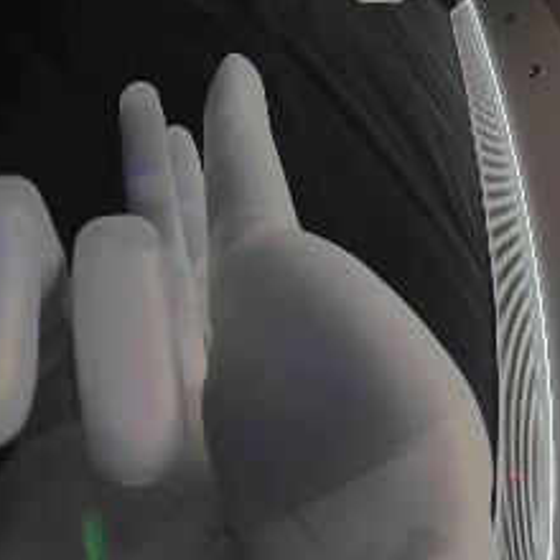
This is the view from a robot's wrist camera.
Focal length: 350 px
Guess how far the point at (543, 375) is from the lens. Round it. Around 115 centimeters
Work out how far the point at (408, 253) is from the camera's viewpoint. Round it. Around 103 centimeters
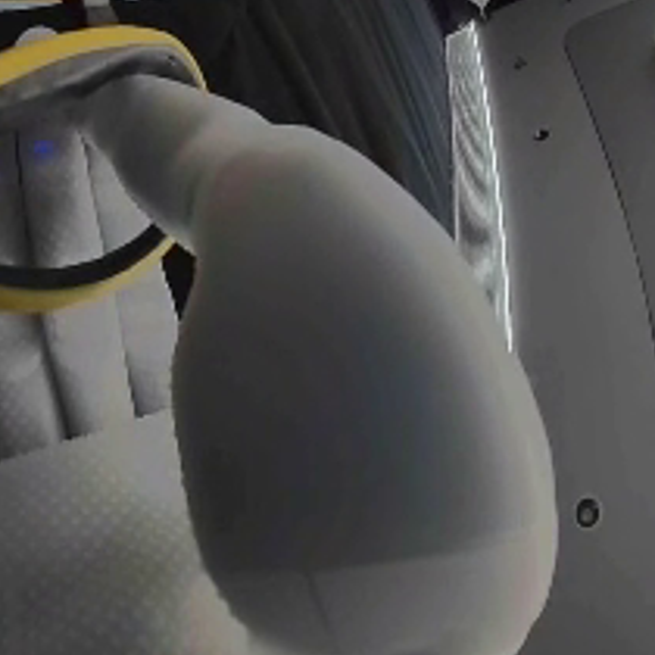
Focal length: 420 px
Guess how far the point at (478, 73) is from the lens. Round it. Around 219 centimeters
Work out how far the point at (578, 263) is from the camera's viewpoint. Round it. Around 153 centimeters
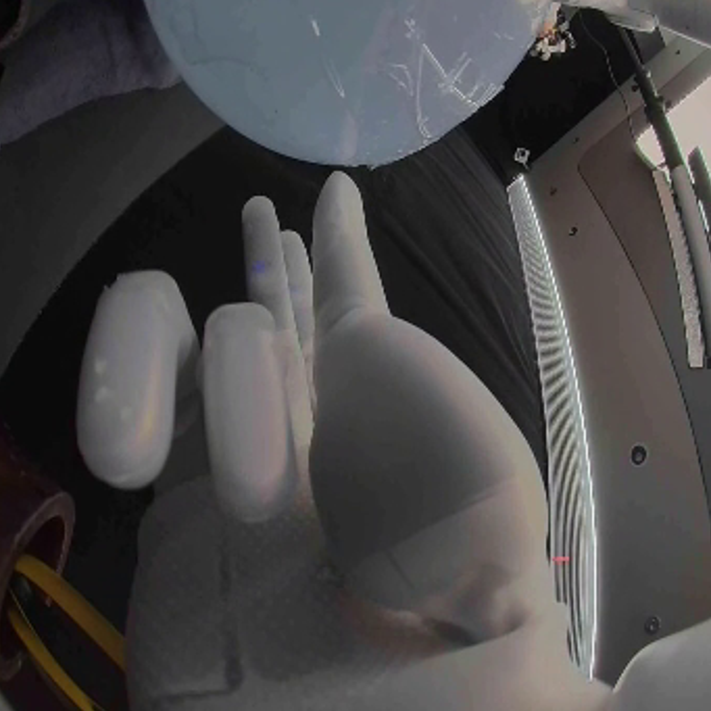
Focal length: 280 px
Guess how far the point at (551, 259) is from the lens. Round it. Around 168 centimeters
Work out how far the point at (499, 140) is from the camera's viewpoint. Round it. Around 209 centimeters
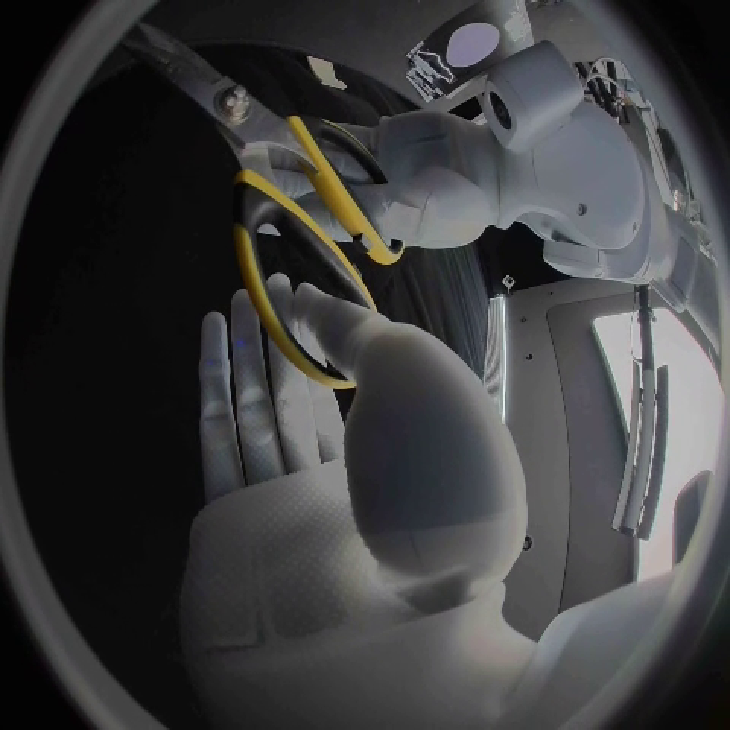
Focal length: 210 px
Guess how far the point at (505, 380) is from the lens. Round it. Around 160 centimeters
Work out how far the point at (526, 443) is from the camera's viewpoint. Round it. Around 118 centimeters
